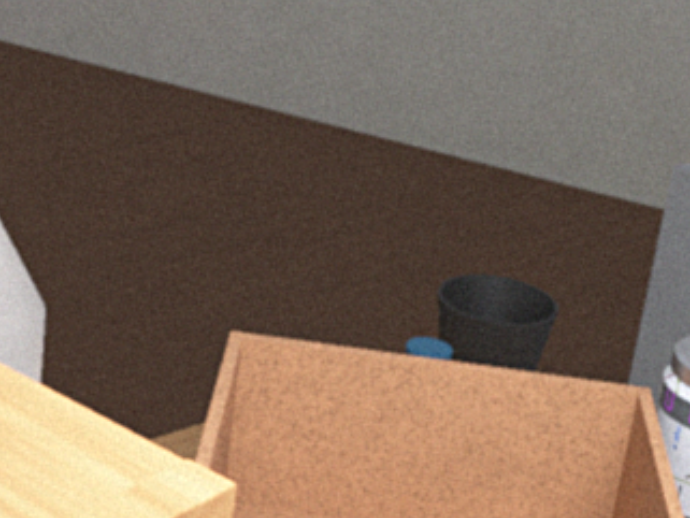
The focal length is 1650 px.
The estimated depth of the point at column 626, row 456 from the camera is 102.3 centimetres.
A straight line from the point at column 626, row 456 to the point at column 357, row 450 would be 16.6 centimetres long.
The point at column 357, row 450 appears at a camera distance of 103.7 centimetres.
From the look of it, the point at column 198, row 394 is 286.7 centimetres from the camera.
Along the camera's viewing axis, the point at column 587, row 385 is 101.2 centimetres out.
The estimated distance from the point at column 237, row 411 to the point at column 461, row 351 is 22.9 centimetres.
